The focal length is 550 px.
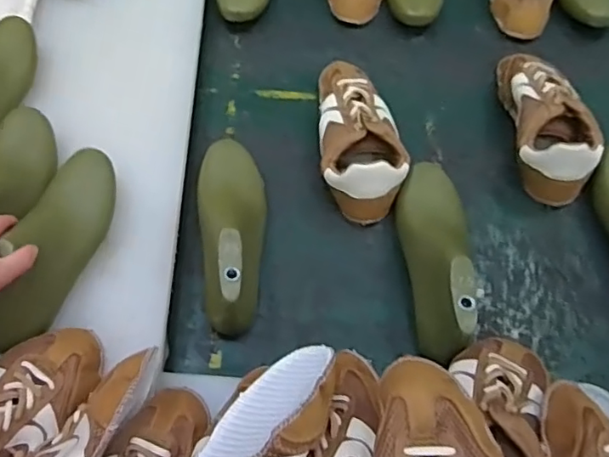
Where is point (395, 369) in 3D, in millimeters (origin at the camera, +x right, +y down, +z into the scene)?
(69, 112, 444)

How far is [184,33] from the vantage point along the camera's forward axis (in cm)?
77.0

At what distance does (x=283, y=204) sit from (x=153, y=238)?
0.184 m

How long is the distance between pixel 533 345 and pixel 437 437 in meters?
0.276

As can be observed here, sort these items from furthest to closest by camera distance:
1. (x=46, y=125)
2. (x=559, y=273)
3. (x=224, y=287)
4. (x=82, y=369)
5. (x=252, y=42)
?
(x=252, y=42), (x=559, y=273), (x=46, y=125), (x=224, y=287), (x=82, y=369)

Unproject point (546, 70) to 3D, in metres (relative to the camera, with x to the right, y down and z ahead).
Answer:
(0.298, -0.197, 0.783)

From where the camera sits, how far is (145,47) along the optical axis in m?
0.739

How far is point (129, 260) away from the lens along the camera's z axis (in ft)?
1.878

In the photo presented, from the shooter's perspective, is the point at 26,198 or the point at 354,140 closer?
the point at 26,198

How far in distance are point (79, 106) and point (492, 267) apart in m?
0.540

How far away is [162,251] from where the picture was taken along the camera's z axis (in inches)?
23.43

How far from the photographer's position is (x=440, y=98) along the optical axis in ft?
2.654

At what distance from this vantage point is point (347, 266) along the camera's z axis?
673 millimetres

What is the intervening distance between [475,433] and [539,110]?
0.448 m

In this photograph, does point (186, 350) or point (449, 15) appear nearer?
point (186, 350)

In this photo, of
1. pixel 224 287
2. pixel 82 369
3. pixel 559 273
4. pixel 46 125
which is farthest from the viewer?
pixel 559 273

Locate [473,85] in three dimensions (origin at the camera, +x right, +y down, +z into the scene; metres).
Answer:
(0.223, -0.193, 0.824)

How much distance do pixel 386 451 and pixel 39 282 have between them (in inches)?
13.94

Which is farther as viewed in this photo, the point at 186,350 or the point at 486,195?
the point at 486,195

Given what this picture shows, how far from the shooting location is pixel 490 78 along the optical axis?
832 mm

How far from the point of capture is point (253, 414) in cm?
44.9

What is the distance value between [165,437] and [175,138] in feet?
1.204

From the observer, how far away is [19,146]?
588 mm
